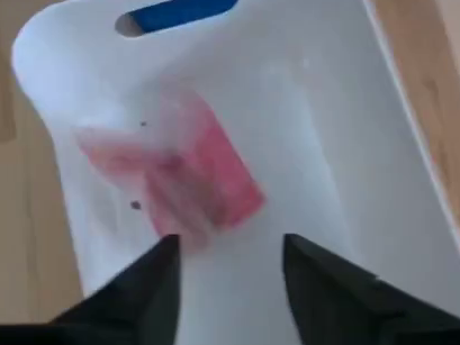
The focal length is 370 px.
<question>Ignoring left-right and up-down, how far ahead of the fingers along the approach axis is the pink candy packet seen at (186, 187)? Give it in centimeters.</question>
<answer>9.4</answer>
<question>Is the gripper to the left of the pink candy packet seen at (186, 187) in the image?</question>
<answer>No</answer>
